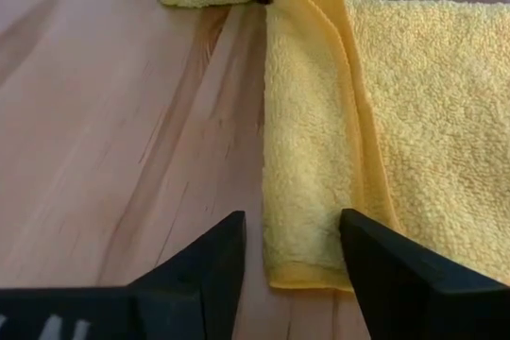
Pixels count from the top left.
left or right from the gripper to the yellow towel located at (x=415, y=93): right
the yellow towel located at (x=415, y=93) forward offset from the jaw tips along the approach axis (cm): 4.4
Camera frame vertical offset sign from the tool axis for the yellow towel located at (x=415, y=93): up
